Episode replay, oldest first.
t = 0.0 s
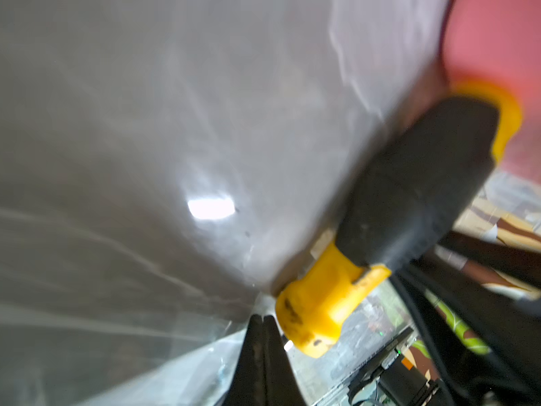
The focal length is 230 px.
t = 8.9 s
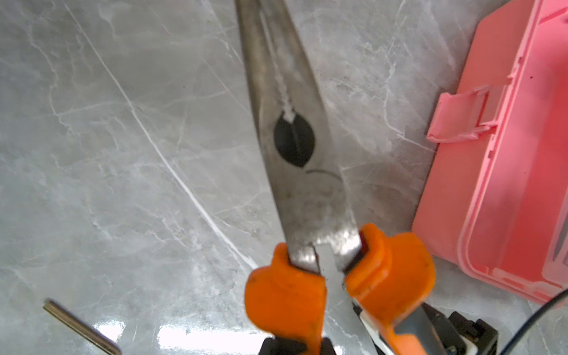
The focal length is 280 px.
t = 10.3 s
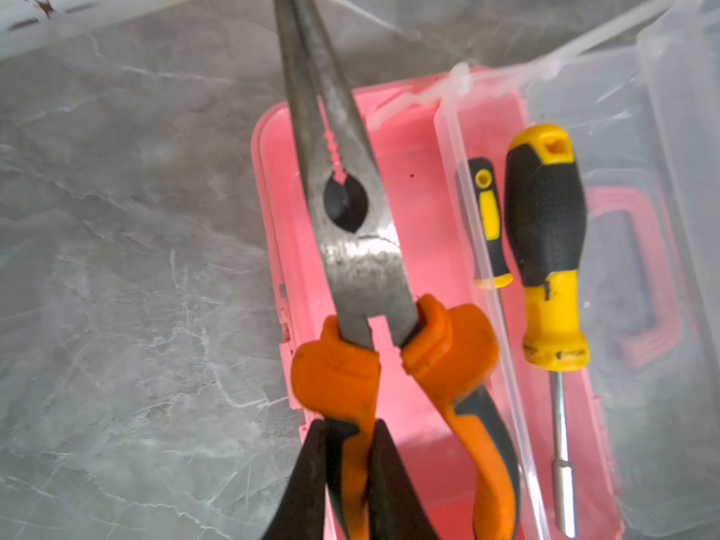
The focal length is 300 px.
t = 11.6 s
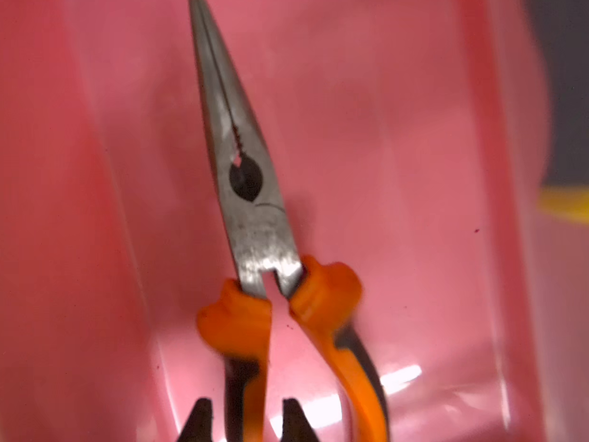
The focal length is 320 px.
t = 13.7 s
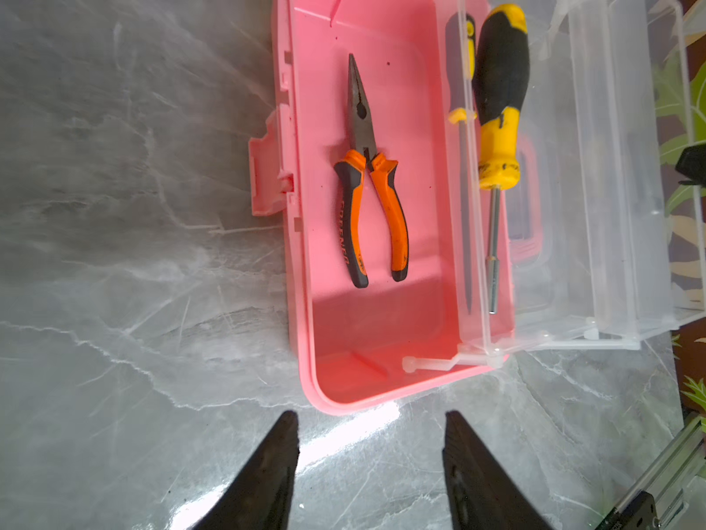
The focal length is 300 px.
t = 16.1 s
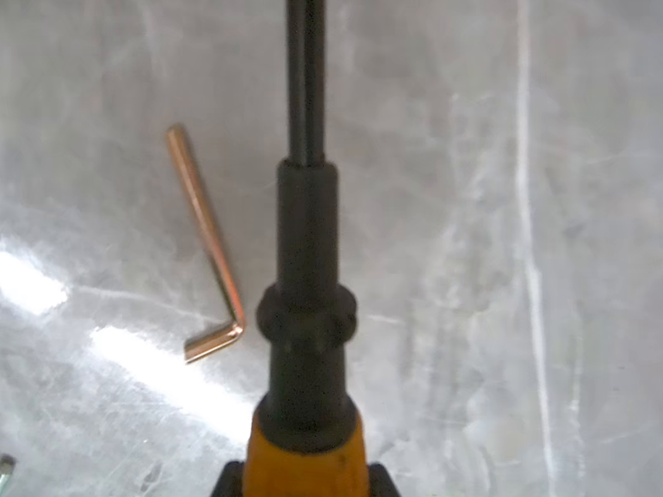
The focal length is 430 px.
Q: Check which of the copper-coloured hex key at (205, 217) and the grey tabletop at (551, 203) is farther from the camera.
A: the grey tabletop
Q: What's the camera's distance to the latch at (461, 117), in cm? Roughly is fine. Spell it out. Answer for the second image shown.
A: twenty-seven centimetres
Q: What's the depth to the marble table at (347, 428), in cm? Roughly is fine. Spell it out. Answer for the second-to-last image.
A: twenty-three centimetres
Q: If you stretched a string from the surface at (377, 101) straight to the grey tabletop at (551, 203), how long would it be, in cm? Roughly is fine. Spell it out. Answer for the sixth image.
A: eight centimetres
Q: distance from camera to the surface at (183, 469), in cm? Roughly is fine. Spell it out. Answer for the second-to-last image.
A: nineteen centimetres
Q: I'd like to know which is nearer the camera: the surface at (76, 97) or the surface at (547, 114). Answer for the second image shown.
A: the surface at (76, 97)
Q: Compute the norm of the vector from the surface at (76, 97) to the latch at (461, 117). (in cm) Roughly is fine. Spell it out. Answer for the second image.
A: thirty-three centimetres
